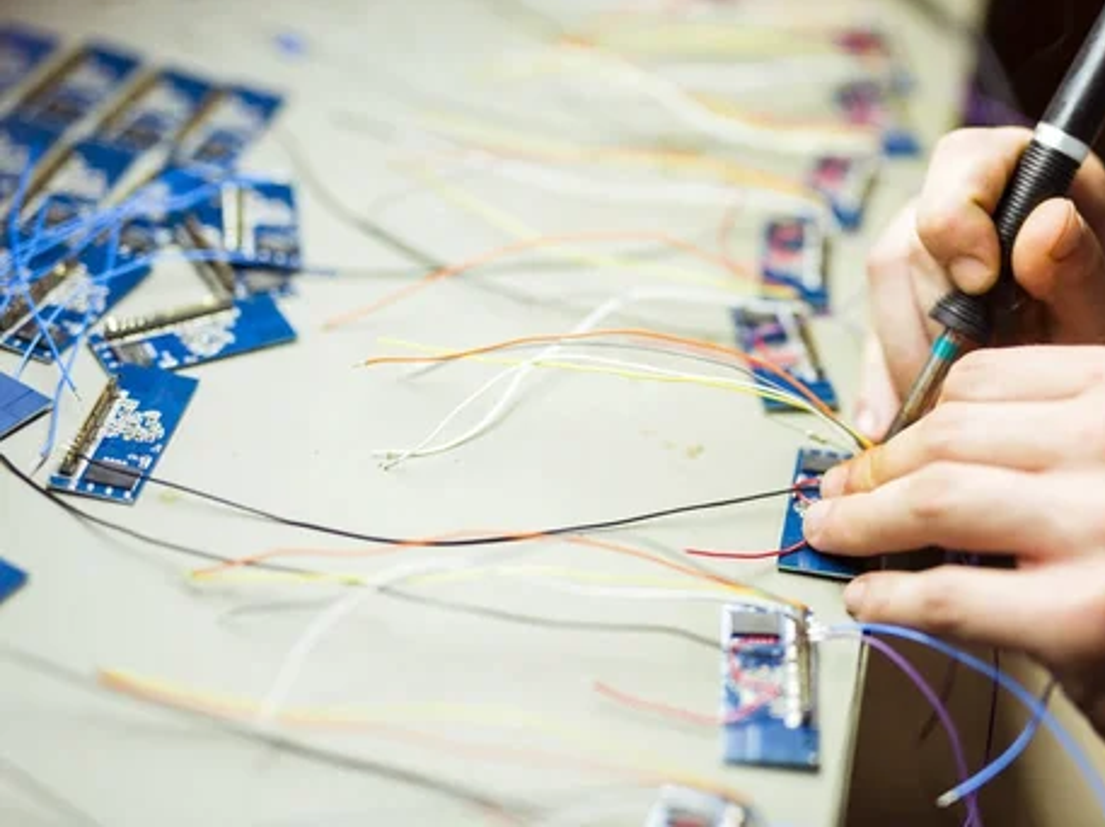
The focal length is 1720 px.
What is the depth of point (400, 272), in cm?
49.2
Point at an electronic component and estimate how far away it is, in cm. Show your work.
Pixel: (192, 334)
Edges: (93, 349), (286, 320)
Apparent span = √((286 - 93)² + (349 - 320)²) = 195 px
Real span ≈ 5.2 cm
Distance from the camera = focal length × real span / apparent span = 1720 × 5.2 / 195 = 45.9 cm
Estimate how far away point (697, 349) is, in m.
0.48
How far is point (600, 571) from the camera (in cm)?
41.0
